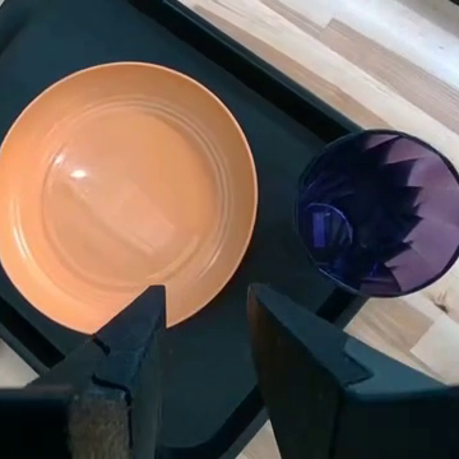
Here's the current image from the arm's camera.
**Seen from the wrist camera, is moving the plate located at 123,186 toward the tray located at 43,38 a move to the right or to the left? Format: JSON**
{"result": "left"}

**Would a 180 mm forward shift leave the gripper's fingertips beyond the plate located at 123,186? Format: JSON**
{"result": false}

